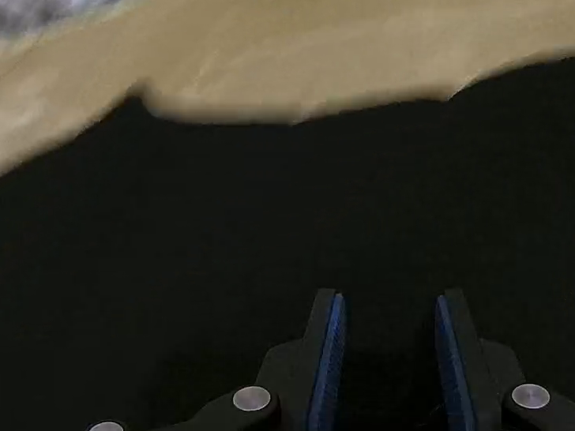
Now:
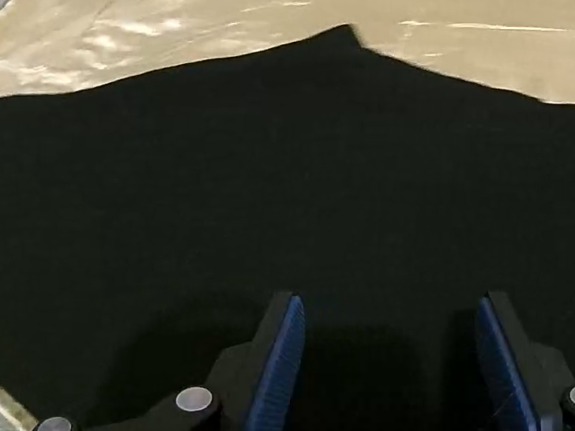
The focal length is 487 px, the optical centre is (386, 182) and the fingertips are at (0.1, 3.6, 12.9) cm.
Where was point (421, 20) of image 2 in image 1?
[212, 61]
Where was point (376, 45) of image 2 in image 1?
[172, 96]
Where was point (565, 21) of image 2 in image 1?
[346, 20]
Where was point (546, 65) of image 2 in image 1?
[318, 73]
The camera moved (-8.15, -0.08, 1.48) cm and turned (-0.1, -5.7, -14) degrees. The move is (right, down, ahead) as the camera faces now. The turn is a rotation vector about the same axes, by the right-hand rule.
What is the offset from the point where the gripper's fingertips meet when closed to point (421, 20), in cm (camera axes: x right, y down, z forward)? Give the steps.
Match in image 1: (212, 61)
Lens distortion: too large to triangulate
Depth by eye: about 29.7 cm
Right of the camera: about 2.2 cm
Down from the camera: about -10.3 cm
Offset = (right, down, depth) - fingertips = (2.2, -10.3, 29.7) - (0.1, 3.6, 12.9) = (2.1, -13.9, 16.8) cm
Is that point where the fingertips would close? no
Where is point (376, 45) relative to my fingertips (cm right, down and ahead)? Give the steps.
Match in image 1: (172, 96)
Lens distortion: too large to triangulate
Depth by eye: about 27.8 cm
Right of the camera: about -0.6 cm
Down from the camera: about -8.0 cm
Offset = (right, down, depth) - fingertips = (-0.6, -8.0, 27.8) - (0.1, 3.6, 12.9) = (-0.7, -11.6, 14.9) cm
Is that point where the fingertips would close? no
